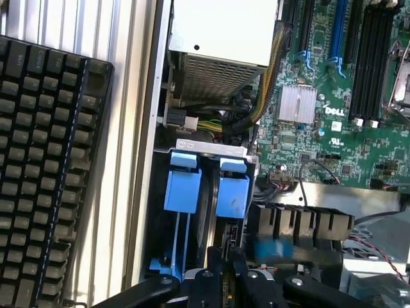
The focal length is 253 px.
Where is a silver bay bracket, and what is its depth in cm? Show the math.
Pixel: (209, 149)
Endpoints: (176, 143), (246, 152)
Apparent size = √((246 − 176)² + (152 − 143)²) = 71 px
Real size ≈ 4.7 cm
Distance = focal length × real size ÷ apparent size = 253 × 4.7 ÷ 71 = 16.7 cm
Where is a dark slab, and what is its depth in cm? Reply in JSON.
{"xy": [206, 204], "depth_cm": 19.0}
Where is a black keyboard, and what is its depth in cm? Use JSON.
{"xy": [44, 174], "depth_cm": 27.7}
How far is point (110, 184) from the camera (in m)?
0.311
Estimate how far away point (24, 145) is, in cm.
27.5
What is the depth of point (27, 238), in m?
0.280
